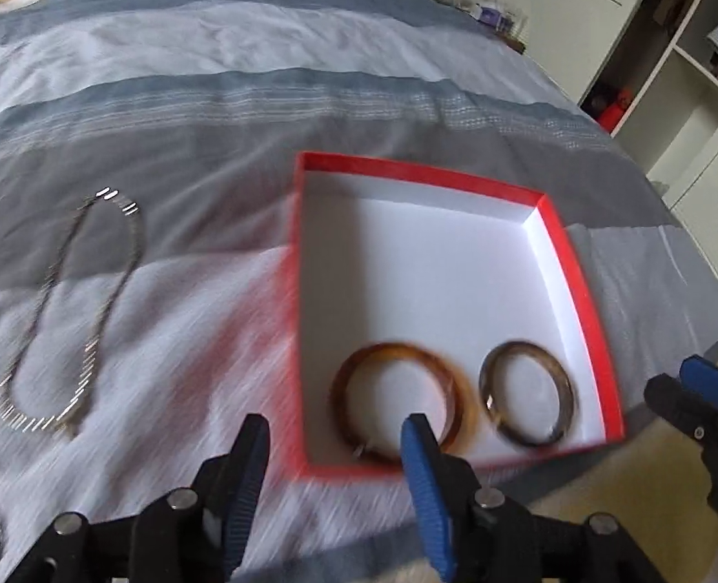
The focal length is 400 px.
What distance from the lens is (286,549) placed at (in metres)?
0.154

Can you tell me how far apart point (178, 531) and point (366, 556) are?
5.46 inches

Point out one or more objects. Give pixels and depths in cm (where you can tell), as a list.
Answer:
- silver necklace [48,298]
- shallow red box [580,286]: 25.9 cm

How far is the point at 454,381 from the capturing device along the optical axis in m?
0.228

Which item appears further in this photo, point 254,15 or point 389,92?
point 254,15

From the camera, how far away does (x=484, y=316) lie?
0.266m

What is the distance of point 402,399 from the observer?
0.217m

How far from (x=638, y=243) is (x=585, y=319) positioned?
9.54 inches

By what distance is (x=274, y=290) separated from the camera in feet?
0.767

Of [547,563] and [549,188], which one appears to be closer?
[547,563]

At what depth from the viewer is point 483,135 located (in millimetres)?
407

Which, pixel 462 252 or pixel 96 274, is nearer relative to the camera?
pixel 96 274

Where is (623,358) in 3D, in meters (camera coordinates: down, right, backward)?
(0.052, 0.225, -0.279)

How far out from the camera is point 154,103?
1.026ft

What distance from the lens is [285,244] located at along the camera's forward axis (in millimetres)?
256

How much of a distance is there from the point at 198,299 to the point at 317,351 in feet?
0.246

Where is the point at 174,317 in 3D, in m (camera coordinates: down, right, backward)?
(0.014, -0.103, -0.204)

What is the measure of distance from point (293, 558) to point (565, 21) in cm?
181.8
